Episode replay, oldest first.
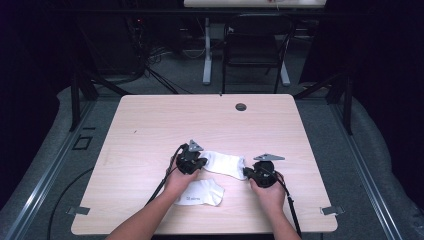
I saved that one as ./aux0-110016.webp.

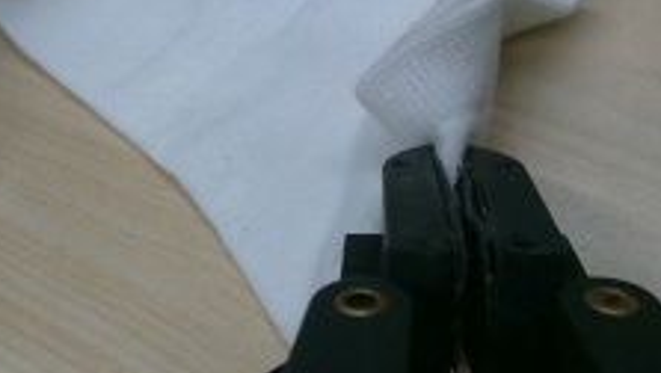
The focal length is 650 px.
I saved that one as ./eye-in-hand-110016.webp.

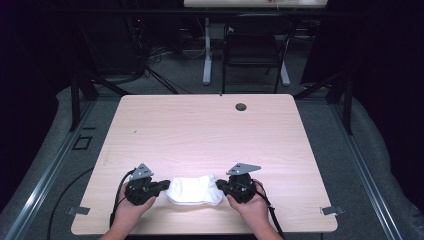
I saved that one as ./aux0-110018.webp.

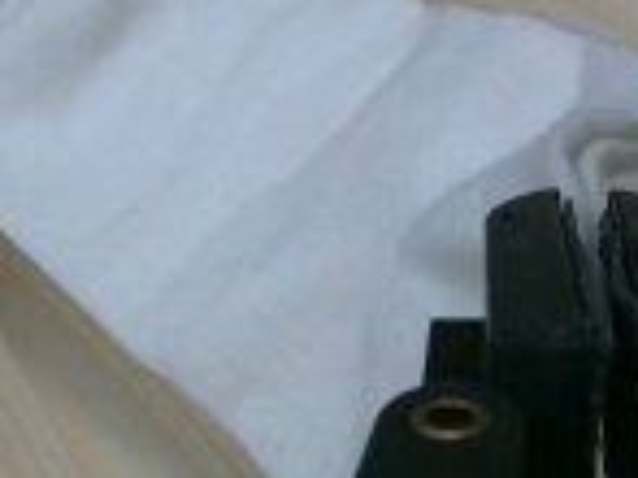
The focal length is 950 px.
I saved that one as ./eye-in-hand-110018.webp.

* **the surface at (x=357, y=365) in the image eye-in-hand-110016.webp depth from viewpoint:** 61 millimeters.
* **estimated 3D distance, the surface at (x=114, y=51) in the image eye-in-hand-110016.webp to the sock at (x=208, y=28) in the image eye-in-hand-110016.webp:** 27 millimeters.
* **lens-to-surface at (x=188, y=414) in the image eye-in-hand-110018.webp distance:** 185 millimeters.
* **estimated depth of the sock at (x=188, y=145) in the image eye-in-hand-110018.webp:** 188 millimeters.
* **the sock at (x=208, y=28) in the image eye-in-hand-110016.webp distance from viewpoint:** 149 millimeters.
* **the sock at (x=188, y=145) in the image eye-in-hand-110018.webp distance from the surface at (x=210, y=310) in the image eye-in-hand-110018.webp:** 34 millimeters.
